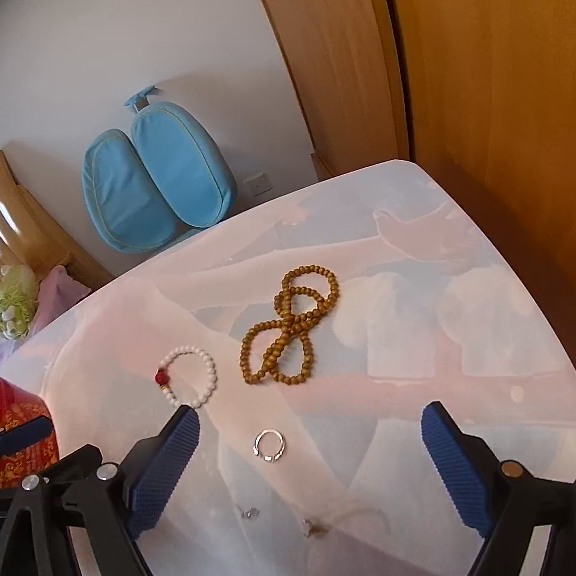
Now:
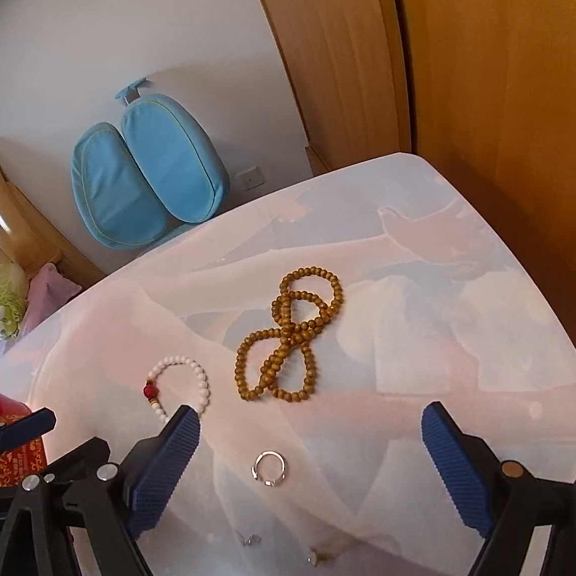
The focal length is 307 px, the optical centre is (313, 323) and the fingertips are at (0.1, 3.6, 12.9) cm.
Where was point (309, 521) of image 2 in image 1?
[305, 495]
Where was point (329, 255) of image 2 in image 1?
[328, 254]
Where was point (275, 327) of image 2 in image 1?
[277, 319]
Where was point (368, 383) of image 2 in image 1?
[360, 368]
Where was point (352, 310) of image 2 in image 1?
[347, 304]
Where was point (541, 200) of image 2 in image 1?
[527, 200]
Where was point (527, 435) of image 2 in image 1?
[509, 417]
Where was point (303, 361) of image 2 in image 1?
[302, 348]
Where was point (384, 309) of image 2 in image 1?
[377, 302]
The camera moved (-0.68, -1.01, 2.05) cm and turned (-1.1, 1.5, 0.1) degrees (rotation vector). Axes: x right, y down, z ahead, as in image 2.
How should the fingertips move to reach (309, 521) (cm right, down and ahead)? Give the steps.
In image 1: (305, 495)
Lens distortion: too large to triangulate
Depth by eye ≈ 14.3 cm
Right of the camera ≈ -0.2 cm
Down from the camera ≈ 10.9 cm
From the fingertips = (right, down, depth) − fingertips = (-0.2, 10.9, 14.3) − (0.1, 3.6, 12.9) = (-0.3, 7.3, 1.4) cm
Between the fingers? no
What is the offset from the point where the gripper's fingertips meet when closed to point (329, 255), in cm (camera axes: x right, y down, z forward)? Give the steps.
In image 1: (328, 254)
Lens distortion: small
With the camera's turn undone = (328, 254) rotated by (1.1, -1.5, -0.1) degrees = (320, 248)
Shift in x = 320 − 329 = -9 px, too small to triangulate
Depth by eye ≈ 22.7 cm
Right of the camera = (x − centre x) × depth ÷ focal length = (329 − 313) × 22.7 ÷ 307 = 1.2 cm
Down from the camera = (y − centre y) × depth ÷ focal length = (255 − 323) × 22.7 ÷ 307 = -5.0 cm
From the fingertips = (right, down, depth) − fingertips = (1.2, -5.0, 22.7) − (0.1, 3.6, 12.9) = (1.1, -8.6, 9.8) cm
Between the fingers? no
